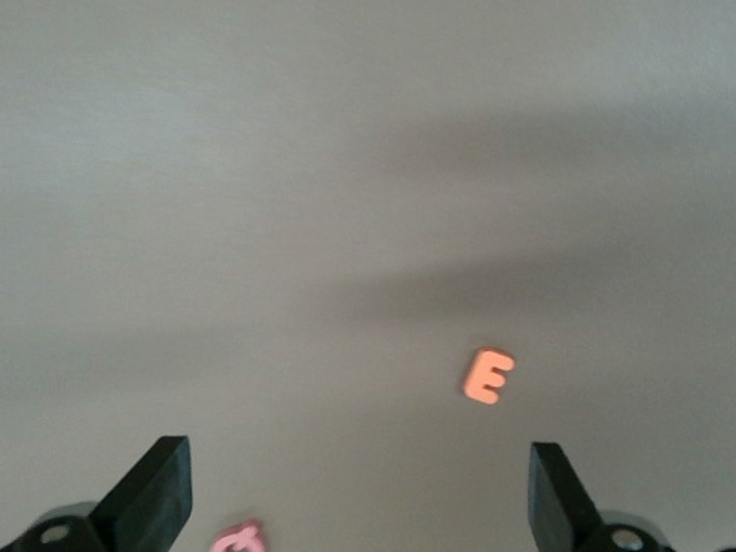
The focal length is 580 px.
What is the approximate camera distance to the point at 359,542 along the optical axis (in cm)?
38.0

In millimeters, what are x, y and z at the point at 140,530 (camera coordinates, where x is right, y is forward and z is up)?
(-48, 127, -54)

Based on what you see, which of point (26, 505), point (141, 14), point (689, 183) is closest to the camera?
point (141, 14)

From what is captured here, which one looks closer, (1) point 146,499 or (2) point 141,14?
(1) point 146,499

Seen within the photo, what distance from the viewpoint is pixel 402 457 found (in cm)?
36.6

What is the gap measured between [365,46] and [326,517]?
0.943 ft

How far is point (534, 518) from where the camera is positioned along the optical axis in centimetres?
14.6

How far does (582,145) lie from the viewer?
31.9 cm

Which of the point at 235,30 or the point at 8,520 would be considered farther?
the point at 8,520

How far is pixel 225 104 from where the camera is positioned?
315 millimetres

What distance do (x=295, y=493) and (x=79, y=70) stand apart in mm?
277

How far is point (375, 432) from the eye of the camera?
361 mm

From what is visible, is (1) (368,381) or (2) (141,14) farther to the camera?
(1) (368,381)

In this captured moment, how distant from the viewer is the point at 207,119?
317mm

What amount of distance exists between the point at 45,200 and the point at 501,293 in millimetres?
265

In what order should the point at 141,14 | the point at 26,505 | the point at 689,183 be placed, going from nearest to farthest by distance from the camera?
the point at 141,14 < the point at 689,183 < the point at 26,505

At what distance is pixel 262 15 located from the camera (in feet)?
0.996

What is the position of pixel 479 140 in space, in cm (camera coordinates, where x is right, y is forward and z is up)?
(6.3, 31.9, 7.6)

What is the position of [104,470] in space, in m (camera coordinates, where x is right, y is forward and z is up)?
(-0.162, 0.367, -0.120)

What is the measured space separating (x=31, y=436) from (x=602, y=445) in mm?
354

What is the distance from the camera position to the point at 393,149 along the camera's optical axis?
32.0 centimetres

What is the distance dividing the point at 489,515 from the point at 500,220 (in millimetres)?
193

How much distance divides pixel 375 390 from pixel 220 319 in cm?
10.2
